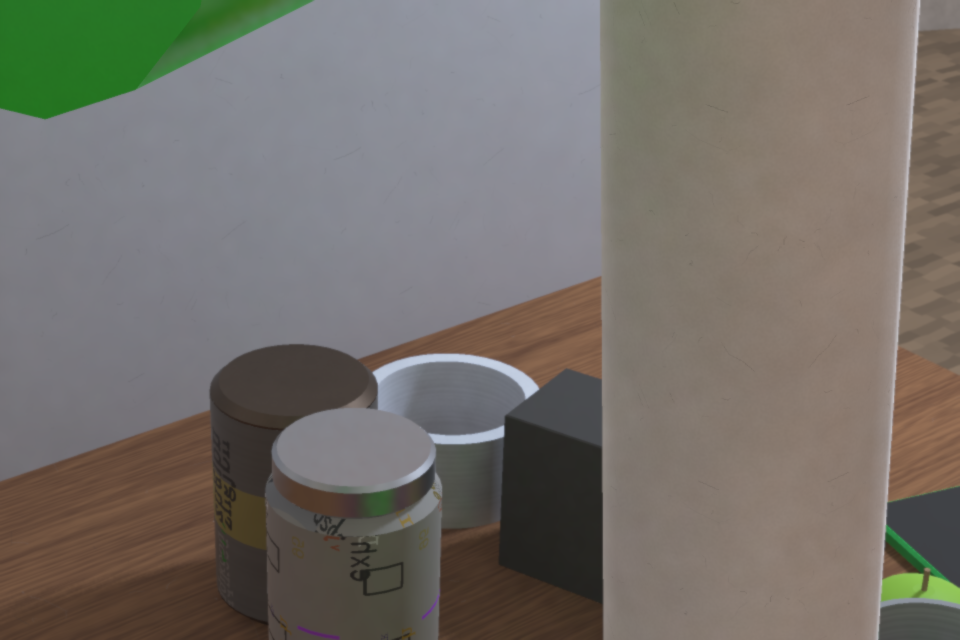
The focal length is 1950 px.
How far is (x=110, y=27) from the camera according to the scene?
1.170ft

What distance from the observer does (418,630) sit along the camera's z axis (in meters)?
0.796

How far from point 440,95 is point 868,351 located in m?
0.589

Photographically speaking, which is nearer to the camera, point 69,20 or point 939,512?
point 69,20

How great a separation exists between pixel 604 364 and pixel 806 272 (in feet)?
0.251

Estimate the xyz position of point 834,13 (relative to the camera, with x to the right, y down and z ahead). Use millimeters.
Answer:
(85, -73, 467)

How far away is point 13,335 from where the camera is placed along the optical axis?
95.3 centimetres

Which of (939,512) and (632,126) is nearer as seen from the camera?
(632,126)

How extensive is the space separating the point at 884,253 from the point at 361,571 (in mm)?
324

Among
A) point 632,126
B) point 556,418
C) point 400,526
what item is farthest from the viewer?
point 556,418

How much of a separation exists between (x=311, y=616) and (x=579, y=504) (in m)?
0.158

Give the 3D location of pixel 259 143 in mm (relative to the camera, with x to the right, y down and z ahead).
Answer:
(-114, -91, 1007)

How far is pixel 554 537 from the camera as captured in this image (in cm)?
90.1

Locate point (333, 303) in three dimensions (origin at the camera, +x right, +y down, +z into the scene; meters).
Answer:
(-0.081, -0.009, 1.081)

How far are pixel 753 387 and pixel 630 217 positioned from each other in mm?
55

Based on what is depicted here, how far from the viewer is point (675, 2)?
47.2 centimetres

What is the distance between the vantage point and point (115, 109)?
0.943 m

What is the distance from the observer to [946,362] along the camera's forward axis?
314.4cm

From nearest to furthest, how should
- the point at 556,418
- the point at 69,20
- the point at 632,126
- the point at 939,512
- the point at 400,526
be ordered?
the point at 69,20 < the point at 632,126 < the point at 400,526 < the point at 556,418 < the point at 939,512

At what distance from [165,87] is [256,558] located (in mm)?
246

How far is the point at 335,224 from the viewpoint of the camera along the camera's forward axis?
3.479 ft

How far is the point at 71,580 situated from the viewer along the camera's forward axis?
35.66 inches

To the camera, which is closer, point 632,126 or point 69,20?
point 69,20
